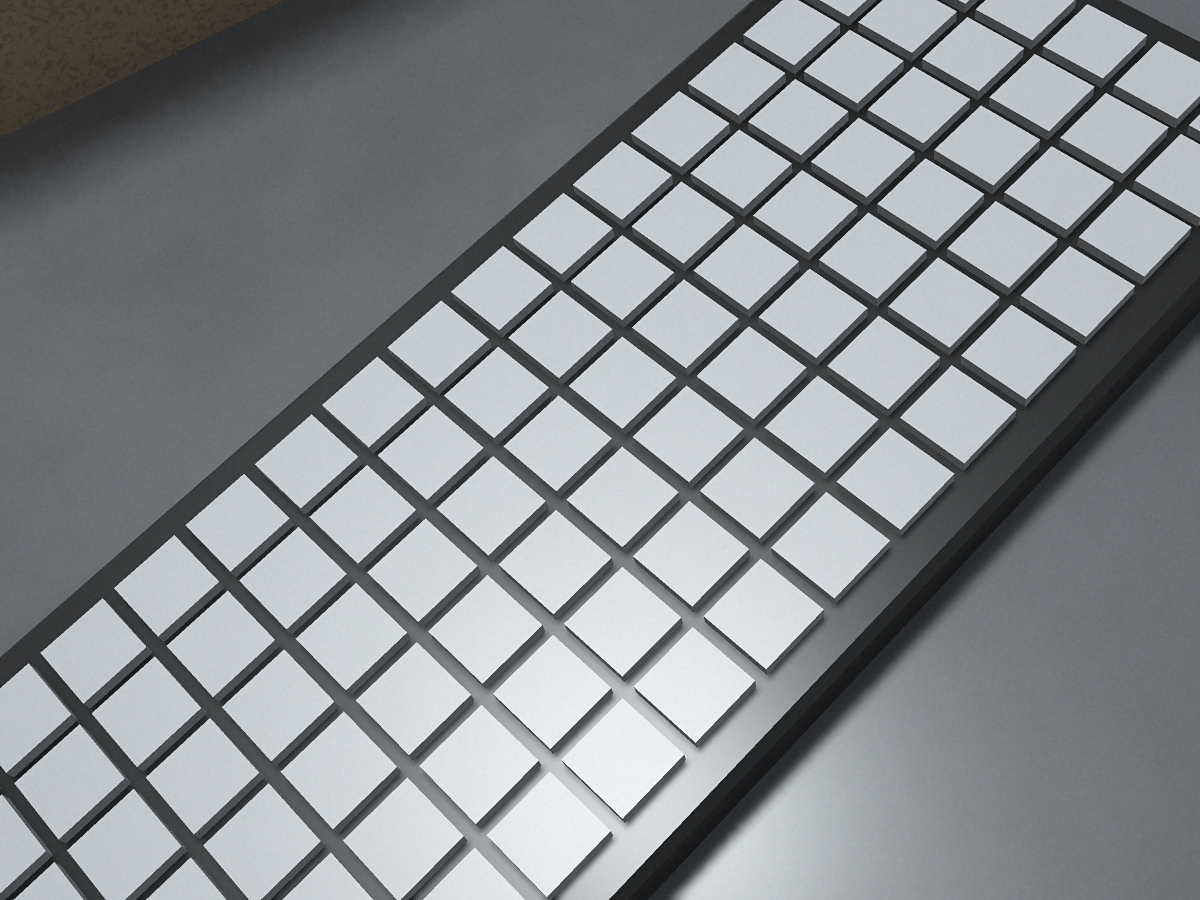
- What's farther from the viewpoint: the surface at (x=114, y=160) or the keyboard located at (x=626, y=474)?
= surface at (x=114, y=160)
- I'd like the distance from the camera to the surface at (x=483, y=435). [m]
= 0.318
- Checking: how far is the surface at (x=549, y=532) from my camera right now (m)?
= 0.301
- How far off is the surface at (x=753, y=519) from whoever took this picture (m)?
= 0.295
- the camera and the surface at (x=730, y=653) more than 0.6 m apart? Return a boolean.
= false
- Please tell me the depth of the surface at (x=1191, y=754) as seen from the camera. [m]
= 0.277
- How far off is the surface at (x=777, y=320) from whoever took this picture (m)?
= 0.317
